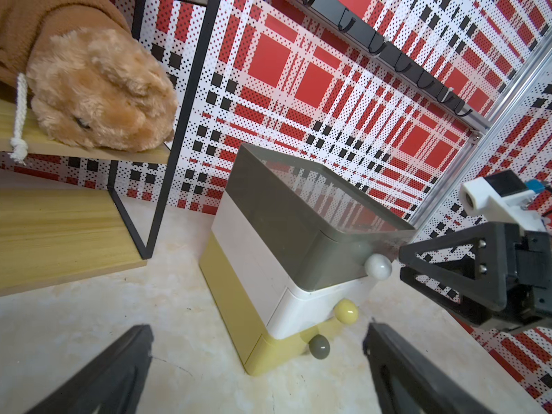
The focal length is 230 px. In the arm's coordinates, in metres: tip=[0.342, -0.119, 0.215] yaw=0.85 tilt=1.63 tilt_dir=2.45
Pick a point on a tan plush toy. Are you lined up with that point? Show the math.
Tan plush toy: pixel (104, 101)
Spot straight below the gripper: below the image
Gap right in the image: about -0.151 m
Gap up in the image: about 0.143 m
Image right, in the arm's axes = (cos(yaw), sin(yaw)) = (cos(0.85), sin(0.85)) = (0.660, 0.751)
Image up, in the arm's axes = (-sin(yaw), cos(yaw)) = (-0.751, 0.660)
Move = gap right * image right + gap up * image up = -0.151 * (0.660, 0.751) + 0.143 * (-0.751, 0.660) = (-0.207, -0.019) m
Goal = tip + move = (0.342, -0.119) + (-0.207, -0.019) = (0.135, -0.138) m
Length of the move = sqrt((-0.207)^2 + (-0.019)^2) = 0.208 m
Lined up (within 0.02 m)? 0.208 >= 0.02, so no
